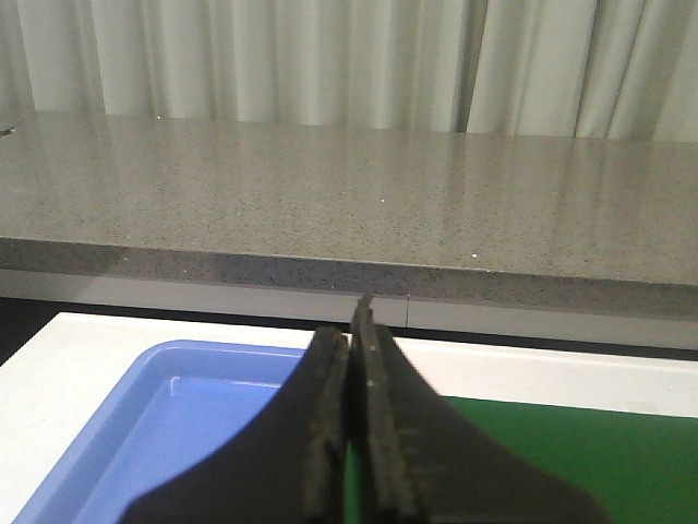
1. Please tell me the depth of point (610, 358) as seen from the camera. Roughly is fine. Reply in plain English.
From where the picture was taken, point (610, 358) is about 59 cm away.
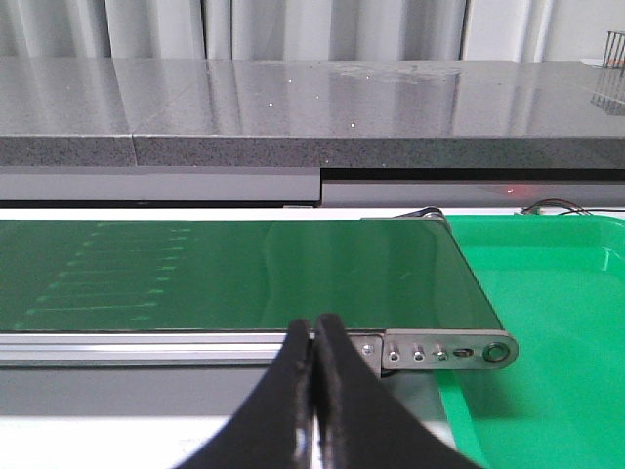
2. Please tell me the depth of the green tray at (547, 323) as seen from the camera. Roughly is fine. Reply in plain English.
From where the picture was taken, the green tray at (547, 323) is about 40 cm away.
